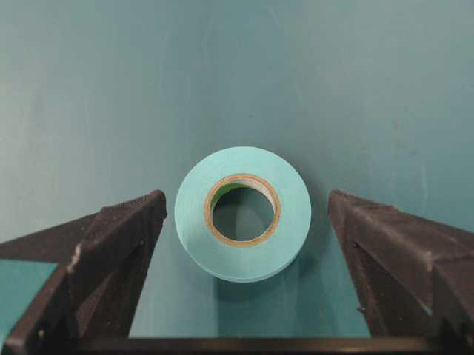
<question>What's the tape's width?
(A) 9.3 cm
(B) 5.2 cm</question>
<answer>(B) 5.2 cm</answer>
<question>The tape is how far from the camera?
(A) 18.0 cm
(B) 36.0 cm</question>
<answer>(A) 18.0 cm</answer>
